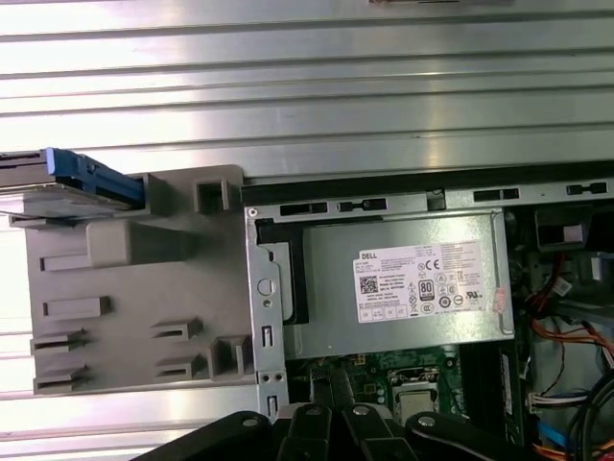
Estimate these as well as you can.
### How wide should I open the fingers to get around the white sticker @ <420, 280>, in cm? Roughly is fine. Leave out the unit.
4

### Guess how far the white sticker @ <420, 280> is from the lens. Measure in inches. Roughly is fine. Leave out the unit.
9

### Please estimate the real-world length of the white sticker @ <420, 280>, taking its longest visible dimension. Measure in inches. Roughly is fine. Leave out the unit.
3

